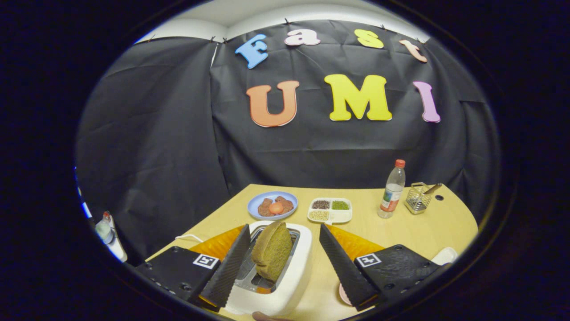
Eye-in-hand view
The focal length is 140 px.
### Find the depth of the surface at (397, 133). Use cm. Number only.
59.0

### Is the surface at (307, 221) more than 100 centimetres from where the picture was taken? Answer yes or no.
No.

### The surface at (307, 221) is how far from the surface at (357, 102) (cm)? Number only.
68.3

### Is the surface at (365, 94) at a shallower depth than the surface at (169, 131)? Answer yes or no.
No.

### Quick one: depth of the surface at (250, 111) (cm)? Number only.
75.6

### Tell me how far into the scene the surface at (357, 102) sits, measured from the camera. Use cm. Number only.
62.0

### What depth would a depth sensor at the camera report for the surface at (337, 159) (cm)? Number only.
72.4

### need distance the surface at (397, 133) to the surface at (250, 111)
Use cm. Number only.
84.0

